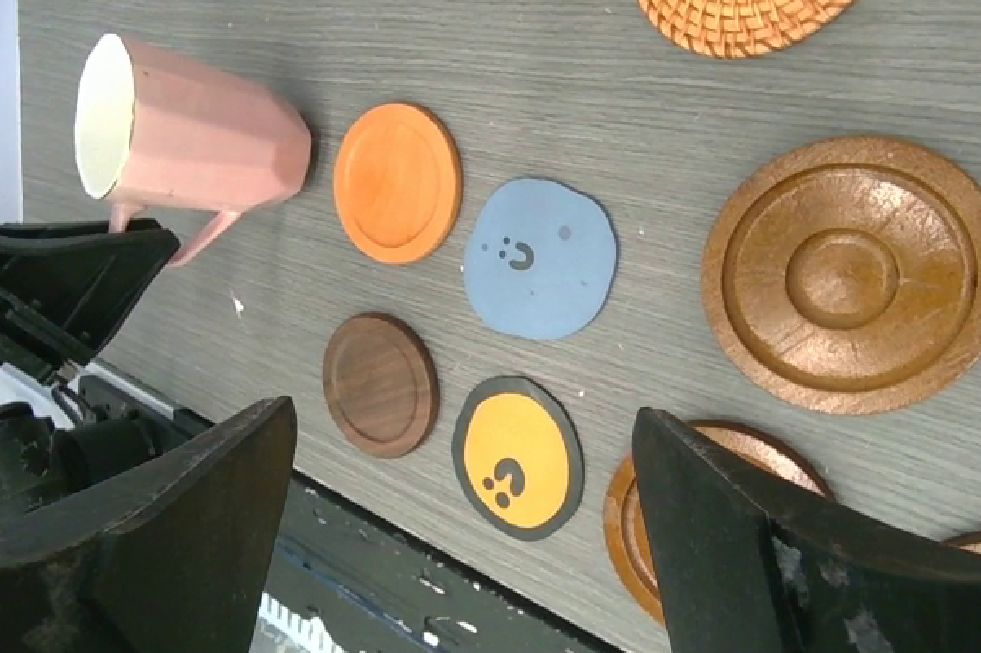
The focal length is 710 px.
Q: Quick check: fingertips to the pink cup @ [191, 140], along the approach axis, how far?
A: about 22.3 centimetres
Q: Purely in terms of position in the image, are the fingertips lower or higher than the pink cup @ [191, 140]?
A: lower
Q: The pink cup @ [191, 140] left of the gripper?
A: yes
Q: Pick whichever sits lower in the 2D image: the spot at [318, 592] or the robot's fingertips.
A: the spot at [318, 592]
